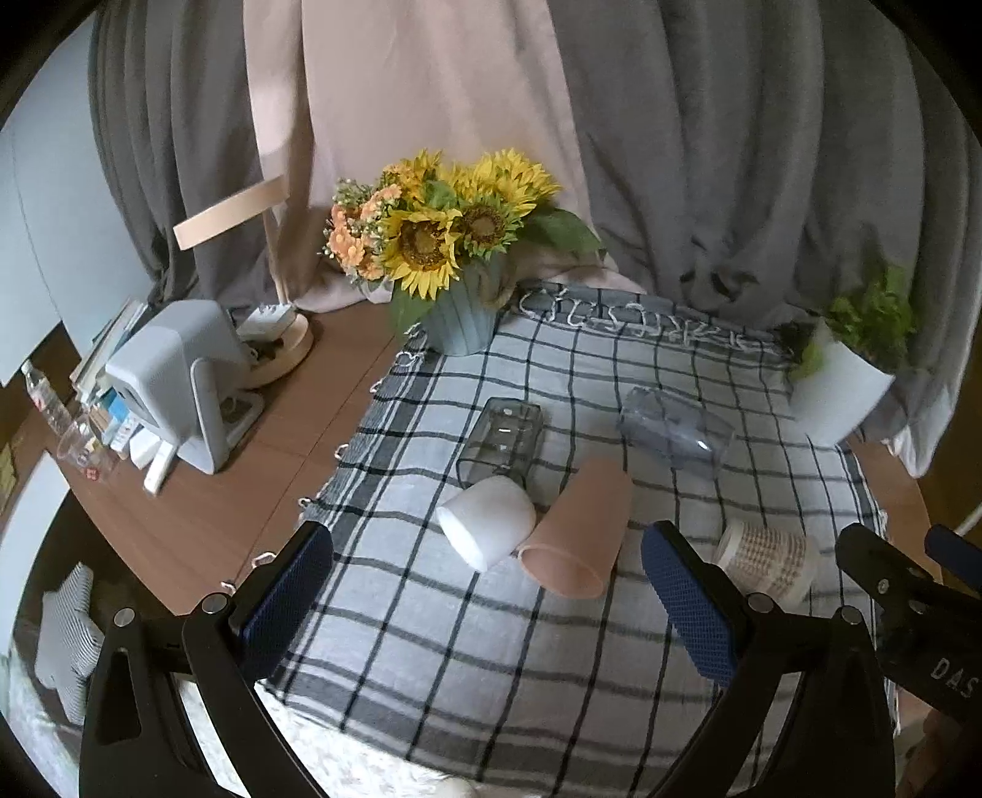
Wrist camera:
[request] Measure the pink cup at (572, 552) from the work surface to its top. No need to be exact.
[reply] 0.07 m
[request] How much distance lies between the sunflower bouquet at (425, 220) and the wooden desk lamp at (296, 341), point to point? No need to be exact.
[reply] 0.33 m
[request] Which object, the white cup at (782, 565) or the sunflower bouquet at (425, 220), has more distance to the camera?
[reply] the sunflower bouquet
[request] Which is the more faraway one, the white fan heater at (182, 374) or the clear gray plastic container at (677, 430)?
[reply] the clear gray plastic container
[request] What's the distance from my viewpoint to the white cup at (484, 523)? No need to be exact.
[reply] 0.28 m
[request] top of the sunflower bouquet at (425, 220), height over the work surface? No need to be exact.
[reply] 0.26 m
